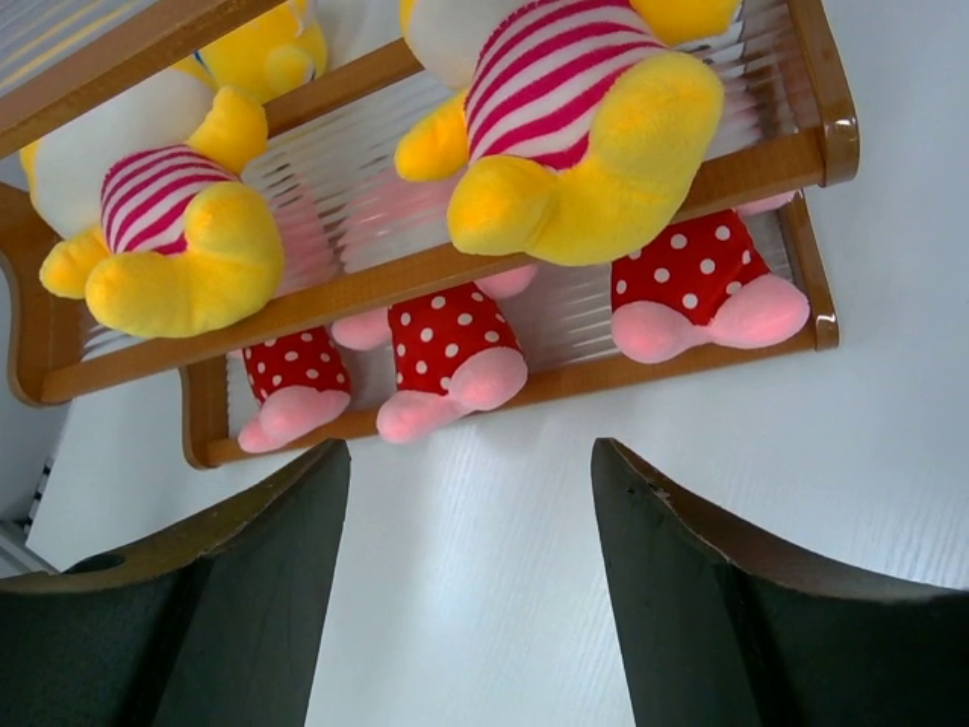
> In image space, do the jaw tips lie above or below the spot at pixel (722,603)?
The jaw tips appear above the spot at pixel (722,603) in the frame.
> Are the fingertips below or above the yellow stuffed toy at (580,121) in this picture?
In the picture, the fingertips are below the yellow stuffed toy at (580,121).
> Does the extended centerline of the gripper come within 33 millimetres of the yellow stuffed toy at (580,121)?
no
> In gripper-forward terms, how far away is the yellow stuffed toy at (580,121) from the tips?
The yellow stuffed toy at (580,121): 104 millimetres.
